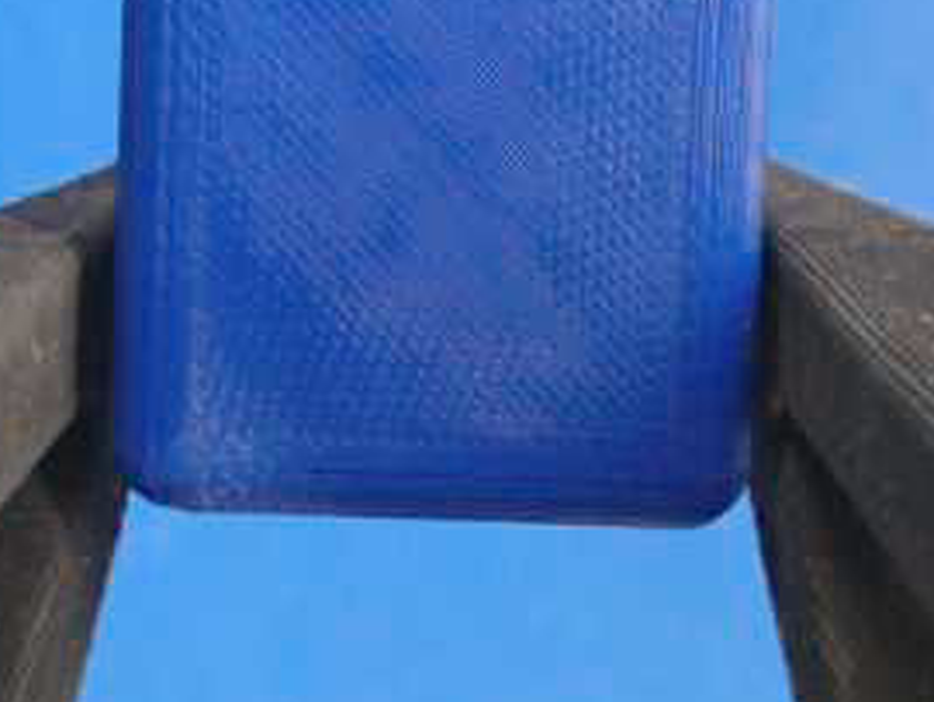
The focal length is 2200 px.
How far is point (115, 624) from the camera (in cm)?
33.5
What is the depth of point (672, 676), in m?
0.337
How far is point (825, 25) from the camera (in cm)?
33.8
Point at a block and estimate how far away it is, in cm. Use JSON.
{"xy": [441, 160], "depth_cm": 12.9}
